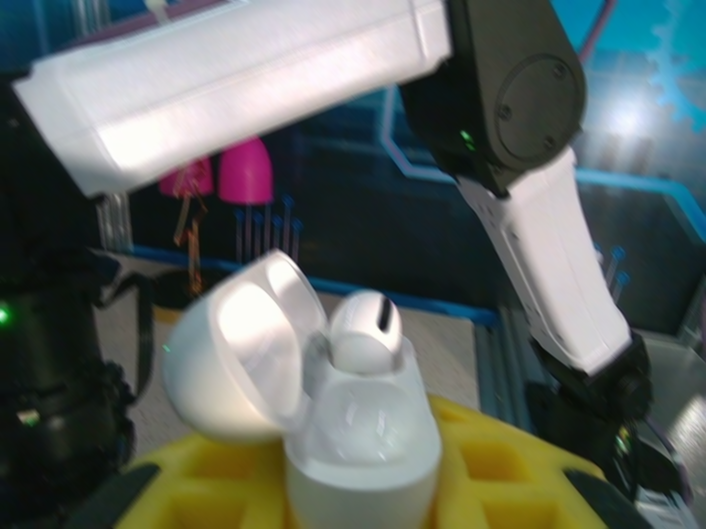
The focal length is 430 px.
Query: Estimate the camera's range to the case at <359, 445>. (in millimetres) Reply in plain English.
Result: The range from the camera to the case at <359, 445> is 53 mm.
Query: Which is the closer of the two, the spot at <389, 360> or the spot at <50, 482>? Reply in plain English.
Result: Of the spot at <389, 360> and the spot at <50, 482>, the one in front from the camera's view is the spot at <389, 360>.
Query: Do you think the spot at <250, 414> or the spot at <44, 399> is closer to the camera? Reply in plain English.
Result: Of the spot at <250, 414> and the spot at <44, 399>, nearest the camera position is the spot at <250, 414>.
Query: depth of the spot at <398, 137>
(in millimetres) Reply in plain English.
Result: The camera's distance to the spot at <398, 137> comes out to 668 mm.
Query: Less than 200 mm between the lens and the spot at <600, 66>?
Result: nope
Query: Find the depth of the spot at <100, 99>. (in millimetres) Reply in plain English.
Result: The range from the camera to the spot at <100, 99> is 165 mm.
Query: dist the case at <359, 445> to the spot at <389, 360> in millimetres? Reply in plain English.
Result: A straight line from the case at <359, 445> to the spot at <389, 360> would be 25 mm long.
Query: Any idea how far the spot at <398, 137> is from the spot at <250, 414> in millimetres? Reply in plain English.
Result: Going straight from the spot at <398, 137> to the spot at <250, 414> covers 661 mm.
